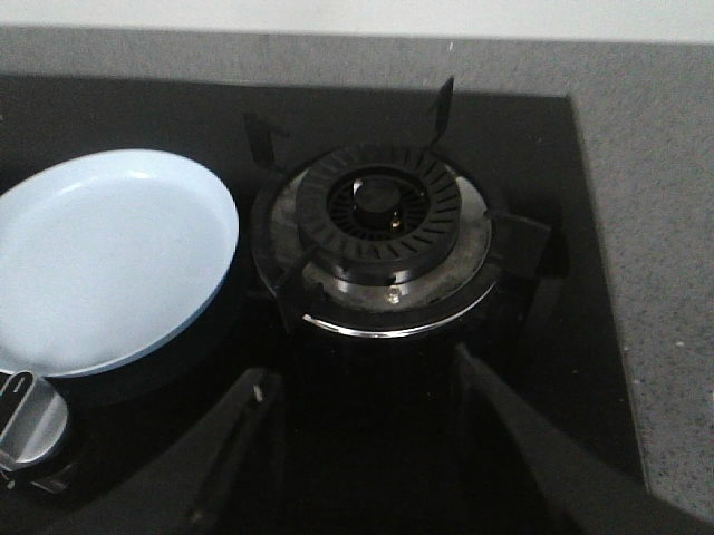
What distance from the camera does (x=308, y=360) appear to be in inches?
12.77

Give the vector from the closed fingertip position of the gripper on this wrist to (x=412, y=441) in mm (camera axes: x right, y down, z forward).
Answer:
(28, 68, 177)

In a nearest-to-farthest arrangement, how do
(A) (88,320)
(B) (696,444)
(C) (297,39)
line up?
(B) (696,444)
(A) (88,320)
(C) (297,39)

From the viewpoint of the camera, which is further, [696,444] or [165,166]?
[165,166]

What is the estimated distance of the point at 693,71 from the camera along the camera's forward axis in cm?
49.3

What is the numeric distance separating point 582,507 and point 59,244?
388 mm

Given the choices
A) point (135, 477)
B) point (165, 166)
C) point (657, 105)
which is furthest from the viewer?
point (657, 105)

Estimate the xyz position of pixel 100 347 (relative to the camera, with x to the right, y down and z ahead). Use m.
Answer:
(-0.148, 0.054, 0.325)

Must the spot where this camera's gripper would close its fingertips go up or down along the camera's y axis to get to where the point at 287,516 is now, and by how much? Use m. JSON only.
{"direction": "down", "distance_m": 0.098}

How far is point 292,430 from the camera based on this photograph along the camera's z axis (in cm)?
30.0

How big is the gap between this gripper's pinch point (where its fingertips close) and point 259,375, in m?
0.024

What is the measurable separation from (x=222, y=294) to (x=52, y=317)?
0.333ft

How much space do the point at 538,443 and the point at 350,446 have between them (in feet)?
0.748

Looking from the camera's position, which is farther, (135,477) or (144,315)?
(144,315)

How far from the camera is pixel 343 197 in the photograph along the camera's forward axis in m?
0.372

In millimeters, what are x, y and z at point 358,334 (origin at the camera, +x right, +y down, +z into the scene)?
(3, 48, 331)

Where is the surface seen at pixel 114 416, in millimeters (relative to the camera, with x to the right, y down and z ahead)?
(-133, 90, 308)

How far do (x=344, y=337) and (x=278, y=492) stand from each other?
225 millimetres

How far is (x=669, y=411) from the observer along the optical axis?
305 millimetres

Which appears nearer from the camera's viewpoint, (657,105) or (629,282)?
(629,282)

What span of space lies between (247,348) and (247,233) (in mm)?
91

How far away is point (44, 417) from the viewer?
0.934 feet

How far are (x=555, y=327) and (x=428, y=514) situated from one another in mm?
133

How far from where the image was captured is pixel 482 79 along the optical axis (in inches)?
19.37

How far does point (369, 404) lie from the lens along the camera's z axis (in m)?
0.307

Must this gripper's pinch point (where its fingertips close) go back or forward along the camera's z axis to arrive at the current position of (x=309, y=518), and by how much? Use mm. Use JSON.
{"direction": "forward", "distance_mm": 157}

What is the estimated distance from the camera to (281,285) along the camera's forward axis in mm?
296
